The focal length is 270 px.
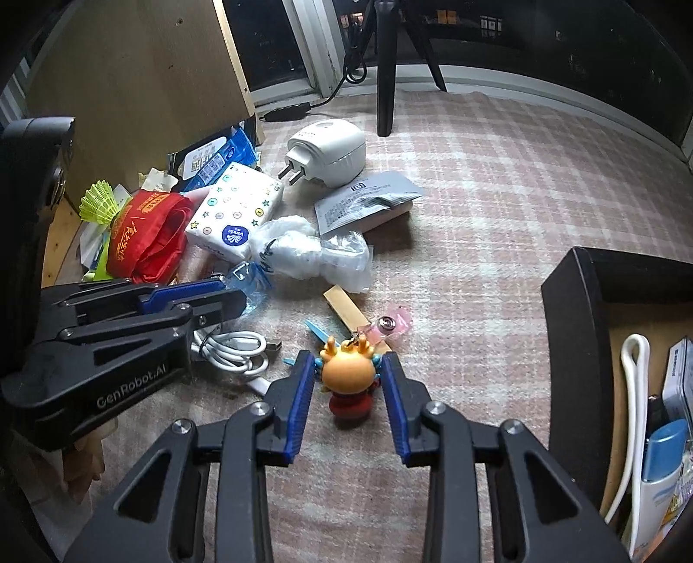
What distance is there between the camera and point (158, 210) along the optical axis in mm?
187

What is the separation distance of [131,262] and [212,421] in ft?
0.471

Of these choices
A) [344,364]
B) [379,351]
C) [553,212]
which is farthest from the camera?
[553,212]

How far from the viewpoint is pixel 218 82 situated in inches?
8.11

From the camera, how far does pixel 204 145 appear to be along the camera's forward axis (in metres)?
0.250

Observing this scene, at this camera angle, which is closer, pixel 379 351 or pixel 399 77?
pixel 379 351

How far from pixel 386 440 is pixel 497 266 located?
0.128 metres

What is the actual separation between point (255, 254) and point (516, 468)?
6.85 inches

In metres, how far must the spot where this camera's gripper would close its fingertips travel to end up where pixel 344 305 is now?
0.036

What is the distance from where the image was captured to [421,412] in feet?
0.255

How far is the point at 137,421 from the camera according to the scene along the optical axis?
15.5 cm

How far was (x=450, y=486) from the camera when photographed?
0.047 metres

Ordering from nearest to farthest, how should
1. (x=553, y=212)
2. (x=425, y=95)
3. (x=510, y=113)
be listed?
1. (x=553, y=212)
2. (x=510, y=113)
3. (x=425, y=95)

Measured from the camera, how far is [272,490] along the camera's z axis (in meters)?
0.123

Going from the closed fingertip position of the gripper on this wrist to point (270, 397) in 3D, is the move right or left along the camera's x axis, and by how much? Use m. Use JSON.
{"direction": "left", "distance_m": 0.029}

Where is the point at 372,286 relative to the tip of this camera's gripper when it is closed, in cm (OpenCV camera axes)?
(1.5, -3.8, 4.0)

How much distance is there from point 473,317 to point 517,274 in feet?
0.153

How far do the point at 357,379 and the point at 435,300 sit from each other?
0.235ft

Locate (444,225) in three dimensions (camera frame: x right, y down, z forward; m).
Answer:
(0.070, -0.046, 0.179)

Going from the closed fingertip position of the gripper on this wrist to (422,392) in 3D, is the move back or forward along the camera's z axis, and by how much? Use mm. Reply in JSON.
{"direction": "back", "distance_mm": 38}

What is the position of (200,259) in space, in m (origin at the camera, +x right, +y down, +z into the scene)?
(-0.131, -0.027, 0.212)

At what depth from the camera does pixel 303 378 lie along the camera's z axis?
3.89 inches

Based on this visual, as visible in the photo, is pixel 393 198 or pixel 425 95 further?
pixel 425 95

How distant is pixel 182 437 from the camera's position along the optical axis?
6.0 centimetres

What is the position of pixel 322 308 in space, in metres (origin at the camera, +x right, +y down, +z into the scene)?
(-0.015, 0.012, 0.169)

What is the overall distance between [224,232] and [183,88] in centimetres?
22.9
